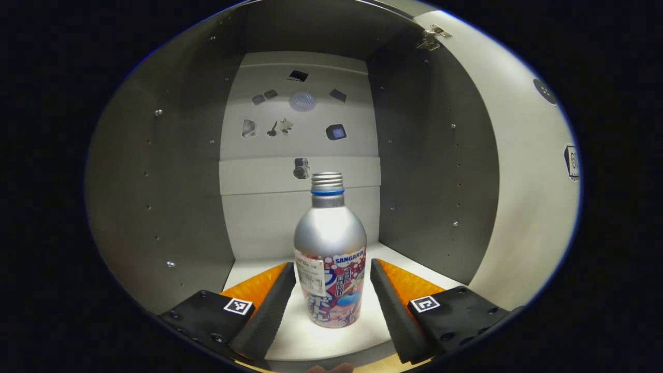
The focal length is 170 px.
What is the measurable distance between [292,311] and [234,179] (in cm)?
28.5

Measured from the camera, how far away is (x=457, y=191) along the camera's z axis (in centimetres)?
20.0

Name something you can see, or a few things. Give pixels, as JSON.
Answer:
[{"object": "grey cabinet", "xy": [171, 171]}, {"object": "white cabinet shelf", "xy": [321, 339]}]

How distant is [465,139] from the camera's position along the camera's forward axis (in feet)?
0.57

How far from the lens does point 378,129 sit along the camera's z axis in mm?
383

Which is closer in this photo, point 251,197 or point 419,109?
point 419,109

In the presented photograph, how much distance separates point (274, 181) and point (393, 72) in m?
0.39

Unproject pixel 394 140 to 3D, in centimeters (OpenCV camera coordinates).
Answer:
(13.0, -12.1, 33.1)

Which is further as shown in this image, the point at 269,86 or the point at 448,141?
the point at 269,86

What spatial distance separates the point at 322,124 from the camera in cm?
35.2

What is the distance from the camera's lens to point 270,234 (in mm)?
326

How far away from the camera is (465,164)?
0.595 ft

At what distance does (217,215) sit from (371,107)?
17.80 inches

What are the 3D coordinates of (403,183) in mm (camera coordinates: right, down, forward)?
(140, -15, 321)

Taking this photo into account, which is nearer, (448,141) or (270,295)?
(270,295)

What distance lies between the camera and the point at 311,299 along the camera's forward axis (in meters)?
0.13

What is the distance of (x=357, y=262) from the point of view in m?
0.12

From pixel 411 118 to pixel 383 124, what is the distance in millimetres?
96
